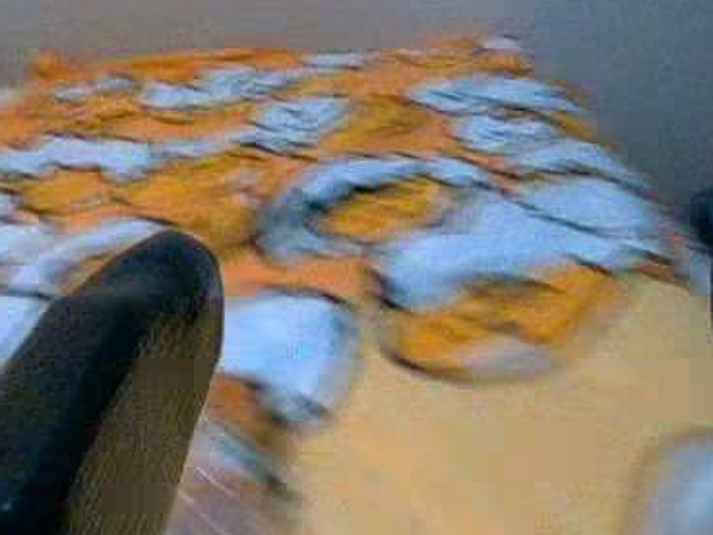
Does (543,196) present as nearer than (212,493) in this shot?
No

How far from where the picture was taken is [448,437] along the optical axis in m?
0.352

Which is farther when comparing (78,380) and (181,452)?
(181,452)

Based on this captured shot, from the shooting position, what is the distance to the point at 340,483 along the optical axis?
0.333 metres

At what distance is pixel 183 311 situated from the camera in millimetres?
88

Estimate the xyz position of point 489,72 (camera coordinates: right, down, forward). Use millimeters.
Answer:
(157, -231, 914)

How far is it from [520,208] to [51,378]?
1.638ft

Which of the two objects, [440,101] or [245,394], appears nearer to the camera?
[245,394]

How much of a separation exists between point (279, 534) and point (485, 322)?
0.554ft

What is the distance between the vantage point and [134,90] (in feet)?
3.541

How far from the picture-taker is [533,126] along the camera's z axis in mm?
713

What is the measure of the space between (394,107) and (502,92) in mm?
118

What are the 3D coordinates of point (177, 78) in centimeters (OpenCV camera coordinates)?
(-25.1, -26.5, 110.5)

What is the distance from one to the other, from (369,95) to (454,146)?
0.219 meters

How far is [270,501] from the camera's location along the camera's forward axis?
0.325 metres

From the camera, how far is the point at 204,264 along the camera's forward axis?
102 millimetres

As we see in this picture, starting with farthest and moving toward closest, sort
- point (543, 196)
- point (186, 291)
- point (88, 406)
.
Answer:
1. point (543, 196)
2. point (186, 291)
3. point (88, 406)

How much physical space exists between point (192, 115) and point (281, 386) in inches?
23.78

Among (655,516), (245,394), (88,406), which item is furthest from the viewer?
(245,394)

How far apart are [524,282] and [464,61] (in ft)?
1.917

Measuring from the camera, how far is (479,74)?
0.908m

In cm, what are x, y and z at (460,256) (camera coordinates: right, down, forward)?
(6.5, -0.7, 49.3)

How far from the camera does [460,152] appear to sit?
669 mm
